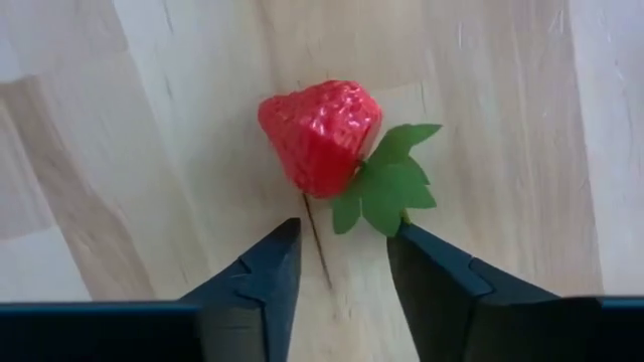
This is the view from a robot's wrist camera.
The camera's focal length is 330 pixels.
- How much left-right adjustment before the fingers are lined up with the red strawberry located at 321,136 (inches)?
- Left 0.4 inches.
- My hand camera: how far up or down to the red strawberry located at 321,136 from my aim?
A) down 1.4 inches
B) up 1.4 inches
- B
